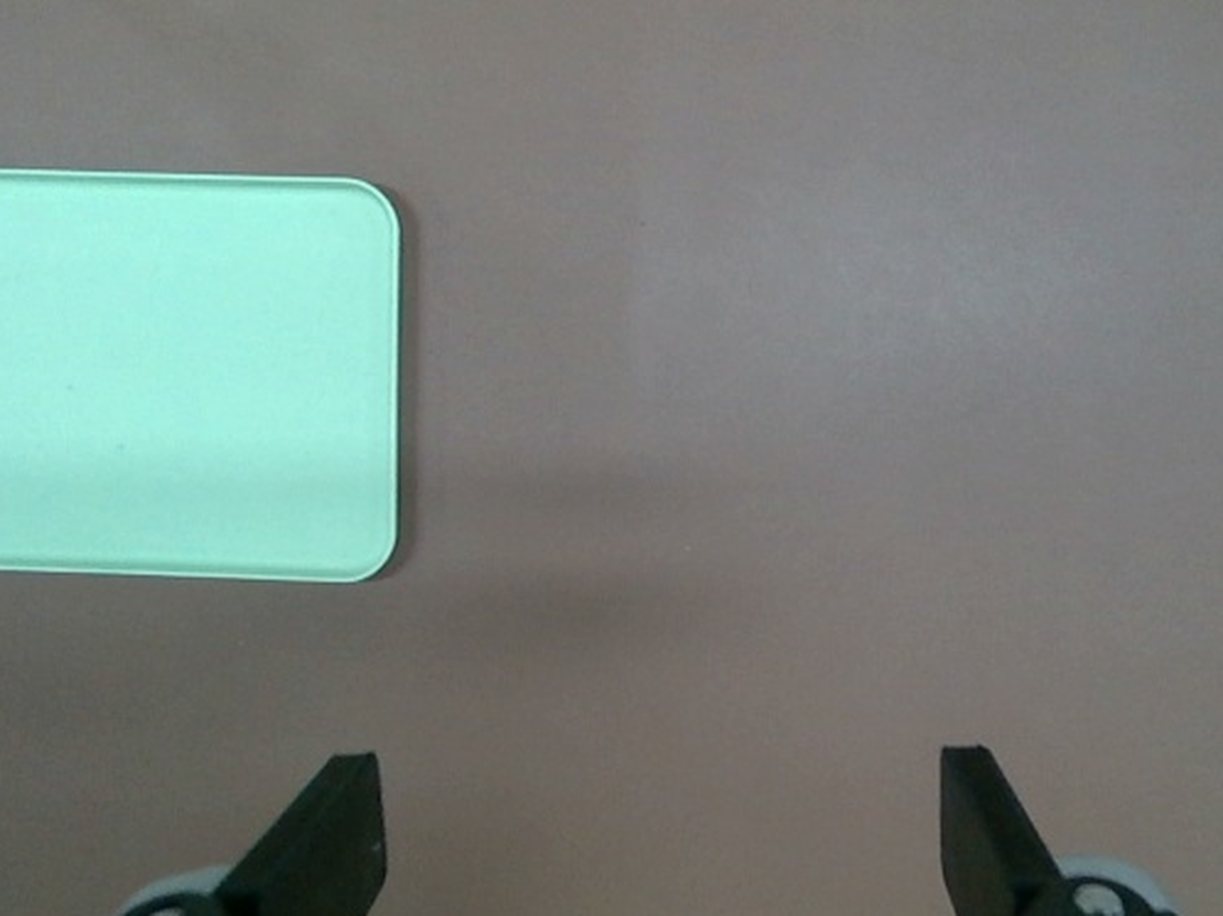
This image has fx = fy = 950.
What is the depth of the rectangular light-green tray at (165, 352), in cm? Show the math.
True span ≈ 26.4 cm
Edges: (159, 573), (170, 178)
Span in pixels = √((170 - 159)² + (573 - 178)²) = 395 px
Distance = focal length · true span / span in pixels = 950 · 26.4 / 395 = 63.5 cm
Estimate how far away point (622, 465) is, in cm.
63.2
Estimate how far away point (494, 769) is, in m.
0.646
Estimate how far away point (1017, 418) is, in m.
0.624
